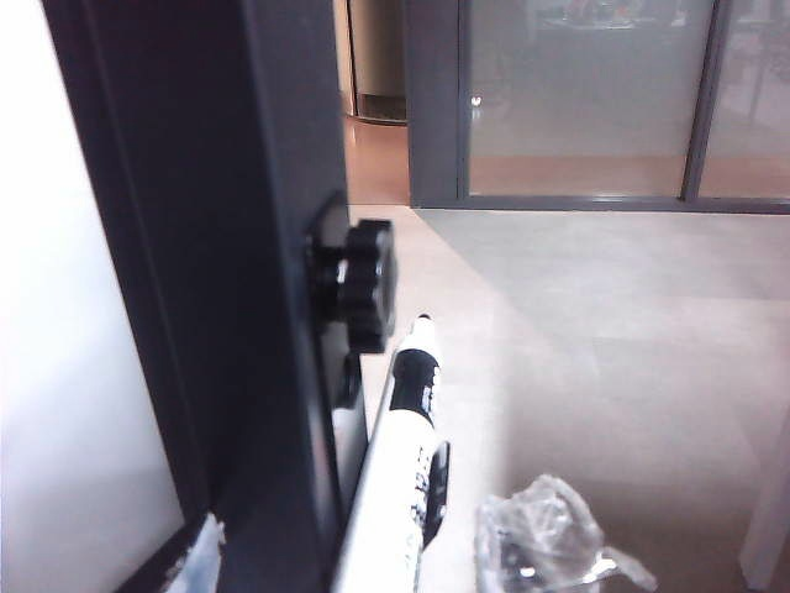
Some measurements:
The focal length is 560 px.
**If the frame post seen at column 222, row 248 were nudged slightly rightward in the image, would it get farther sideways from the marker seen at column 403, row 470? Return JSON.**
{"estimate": "no"}

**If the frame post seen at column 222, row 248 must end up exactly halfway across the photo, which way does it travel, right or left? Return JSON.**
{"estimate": "right"}

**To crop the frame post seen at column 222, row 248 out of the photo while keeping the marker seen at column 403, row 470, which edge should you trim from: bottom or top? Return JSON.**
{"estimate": "top"}

